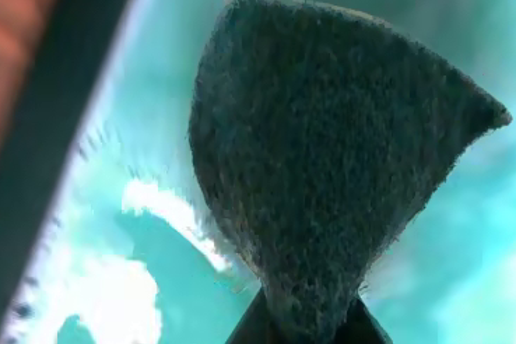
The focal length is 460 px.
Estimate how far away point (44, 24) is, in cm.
13.6
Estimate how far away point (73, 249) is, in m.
0.14
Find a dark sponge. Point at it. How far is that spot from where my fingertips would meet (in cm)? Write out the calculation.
Where the fingertips would meet: at (302, 309), depth: about 9.5 cm
Dark sponge: at (339, 118), depth: about 7.7 cm
Forward = object depth - fingertip depth = 7.7 - 9.5 = -1.8 cm
Right of the fingertips: about 0.6 cm
Down from the fingertips: about -3.9 cm
Distance = sqrt(forward^2 + right^2 + down^2) = sqrt((-1.8)^2 + 0.6^2 + (-3.9)^2) = 4.3 cm
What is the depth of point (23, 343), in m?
0.14
